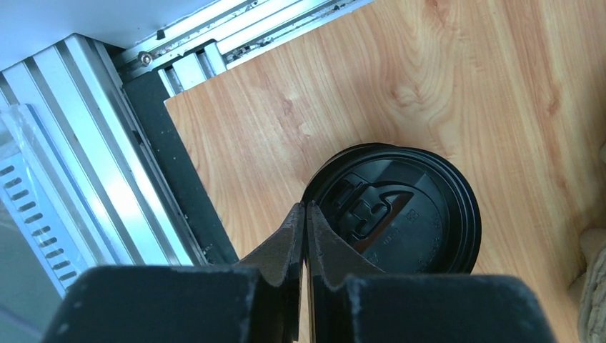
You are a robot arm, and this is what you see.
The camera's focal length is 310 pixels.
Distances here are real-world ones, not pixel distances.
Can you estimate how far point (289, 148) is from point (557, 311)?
Approx. 24.5 centimetres.
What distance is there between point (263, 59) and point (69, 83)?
Approx. 15.4 centimetres.
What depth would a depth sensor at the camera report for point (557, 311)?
Approx. 23.9 centimetres.
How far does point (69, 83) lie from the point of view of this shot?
Approx. 23.6 centimetres.
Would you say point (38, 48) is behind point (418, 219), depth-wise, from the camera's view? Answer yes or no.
Yes.
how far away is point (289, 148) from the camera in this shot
Approx. 23.2 centimetres.
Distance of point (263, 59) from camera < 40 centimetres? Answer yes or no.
Yes.
